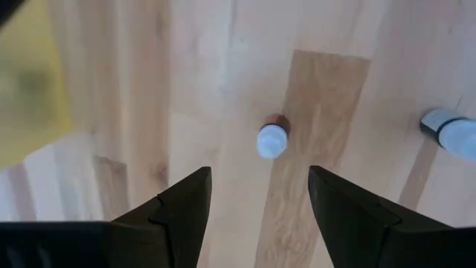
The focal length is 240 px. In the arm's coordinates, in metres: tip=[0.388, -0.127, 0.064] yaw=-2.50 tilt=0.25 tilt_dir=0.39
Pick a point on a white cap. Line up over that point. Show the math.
White cap: pixel (271, 141)
Spot straight below the gripper: (270, 156)
Gap right in the image ≈ 0.000 m
Gap up in the image ≈ 0.009 m
Image right, in the arm's axes = (cos(yaw), sin(yaw)) = (cos(-2.50), sin(-2.50)) = (-0.801, -0.598)
Image up, in the arm's axes = (-sin(yaw), cos(yaw)) = (0.598, -0.801)
Move = gap right · image right + gap up · image up = 0.000 · (-0.801, -0.598) + 0.009 · (0.598, -0.801) = (0.005, -0.007) m
New position = tip + move = (0.388, -0.127) + (0.005, -0.007) = (0.393, -0.134) m
Length of the move = √(0.005² + (-0.007)²) = 0.009 m
Lined up before the move (within 0.02 m)? 0.009 < 0.02, so yes
